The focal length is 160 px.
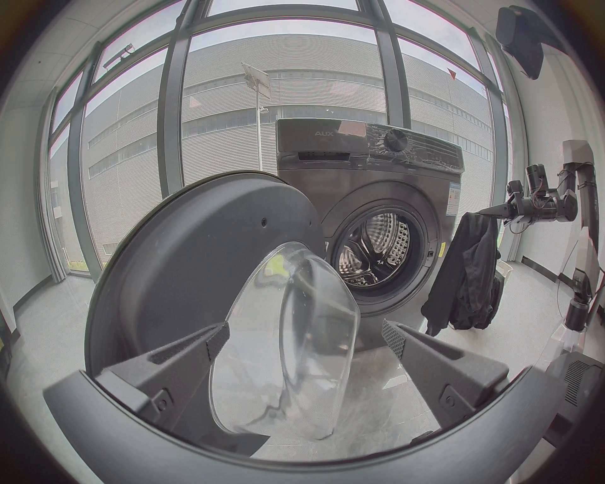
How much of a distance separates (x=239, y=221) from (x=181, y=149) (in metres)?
1.222

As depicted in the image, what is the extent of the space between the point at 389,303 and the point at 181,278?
62.1 cm

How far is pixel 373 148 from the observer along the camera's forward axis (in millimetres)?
342

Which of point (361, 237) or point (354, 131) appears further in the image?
point (361, 237)

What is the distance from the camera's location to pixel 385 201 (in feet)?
1.336

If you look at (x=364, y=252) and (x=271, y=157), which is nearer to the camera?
(x=364, y=252)

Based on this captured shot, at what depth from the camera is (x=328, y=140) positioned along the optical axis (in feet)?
1.096

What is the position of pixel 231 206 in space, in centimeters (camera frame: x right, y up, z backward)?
(-5.1, 2.6, -11.2)

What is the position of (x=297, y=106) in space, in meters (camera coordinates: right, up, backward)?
(-0.026, 0.838, -0.828)

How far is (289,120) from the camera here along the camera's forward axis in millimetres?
321

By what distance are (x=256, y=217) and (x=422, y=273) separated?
60.7 centimetres

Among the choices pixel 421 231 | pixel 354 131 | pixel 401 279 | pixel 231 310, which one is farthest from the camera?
pixel 401 279

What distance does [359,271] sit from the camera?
822 mm

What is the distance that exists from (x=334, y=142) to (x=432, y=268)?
0.538 m

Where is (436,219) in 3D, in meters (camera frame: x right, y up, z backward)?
(0.428, 0.072, -0.429)

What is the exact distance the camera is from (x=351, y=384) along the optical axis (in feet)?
1.604

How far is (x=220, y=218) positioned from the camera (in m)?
0.104

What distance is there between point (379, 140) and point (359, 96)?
86.4cm

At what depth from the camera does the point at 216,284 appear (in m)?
0.104

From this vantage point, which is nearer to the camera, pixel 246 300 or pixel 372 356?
pixel 246 300

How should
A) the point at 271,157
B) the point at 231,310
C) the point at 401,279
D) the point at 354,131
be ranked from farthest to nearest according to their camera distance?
1. the point at 271,157
2. the point at 401,279
3. the point at 354,131
4. the point at 231,310

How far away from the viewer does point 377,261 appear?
80.8 cm

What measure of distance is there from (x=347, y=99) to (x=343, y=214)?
3.136ft
